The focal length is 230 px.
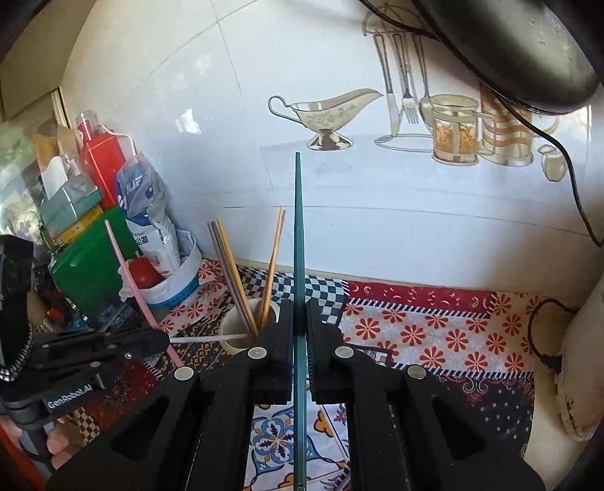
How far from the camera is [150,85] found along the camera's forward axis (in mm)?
276

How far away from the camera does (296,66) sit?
19.8cm

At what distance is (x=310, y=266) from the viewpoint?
407 millimetres

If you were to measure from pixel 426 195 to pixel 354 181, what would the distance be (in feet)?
0.296

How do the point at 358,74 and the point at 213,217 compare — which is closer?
the point at 358,74

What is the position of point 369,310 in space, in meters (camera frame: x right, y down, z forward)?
(0.123, 0.101, 0.363)

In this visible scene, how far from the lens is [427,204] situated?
241 millimetres

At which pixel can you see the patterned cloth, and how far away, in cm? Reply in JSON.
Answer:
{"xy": [433, 332], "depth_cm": 29.3}

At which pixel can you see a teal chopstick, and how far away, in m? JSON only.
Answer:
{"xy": [298, 233], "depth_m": 0.143}

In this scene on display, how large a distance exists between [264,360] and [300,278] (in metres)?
0.065

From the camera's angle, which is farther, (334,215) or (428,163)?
(334,215)

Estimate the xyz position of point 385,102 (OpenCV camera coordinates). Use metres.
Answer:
(0.092, -0.149, 0.190)

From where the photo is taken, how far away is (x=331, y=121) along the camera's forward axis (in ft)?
0.756

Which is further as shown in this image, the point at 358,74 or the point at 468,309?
the point at 468,309

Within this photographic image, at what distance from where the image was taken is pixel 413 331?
1.007 ft

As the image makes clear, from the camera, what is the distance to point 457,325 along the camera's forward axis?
0.942ft

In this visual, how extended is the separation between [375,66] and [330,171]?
141 millimetres

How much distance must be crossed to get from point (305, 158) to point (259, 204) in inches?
4.74

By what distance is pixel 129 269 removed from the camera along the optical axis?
0.404 meters
